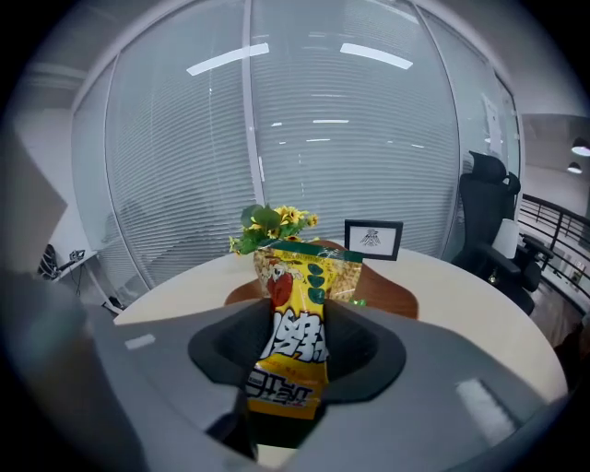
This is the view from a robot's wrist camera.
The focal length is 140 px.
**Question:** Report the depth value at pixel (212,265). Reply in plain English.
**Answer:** Estimated at 43 cm.

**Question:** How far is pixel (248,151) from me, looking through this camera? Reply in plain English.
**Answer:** It's 47 cm away.

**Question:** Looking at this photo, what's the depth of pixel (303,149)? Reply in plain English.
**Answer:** It's roughly 49 cm from the lens.

